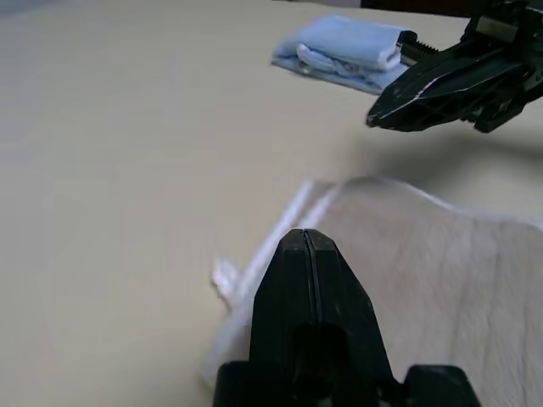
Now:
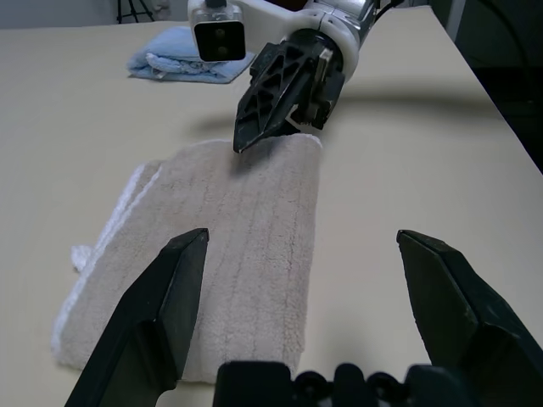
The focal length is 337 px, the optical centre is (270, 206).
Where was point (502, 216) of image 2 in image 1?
out of view
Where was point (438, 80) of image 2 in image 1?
out of view
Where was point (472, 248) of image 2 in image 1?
out of view
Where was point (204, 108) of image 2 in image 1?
[350, 122]
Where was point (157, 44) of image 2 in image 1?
[311, 35]
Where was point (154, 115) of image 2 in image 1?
[294, 117]
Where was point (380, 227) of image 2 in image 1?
out of view
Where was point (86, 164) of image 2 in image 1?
[217, 160]
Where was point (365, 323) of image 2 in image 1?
out of view
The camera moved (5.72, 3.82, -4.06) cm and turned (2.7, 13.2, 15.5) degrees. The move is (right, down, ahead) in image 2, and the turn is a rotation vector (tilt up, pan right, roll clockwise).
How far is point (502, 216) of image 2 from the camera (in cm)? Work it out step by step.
Match in image 1: out of view, so can't triangulate
Depth by eye ≈ 23.5 cm
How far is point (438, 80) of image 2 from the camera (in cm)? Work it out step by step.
Match in image 1: out of view, so can't triangulate
Depth by eye ≈ 40.2 cm
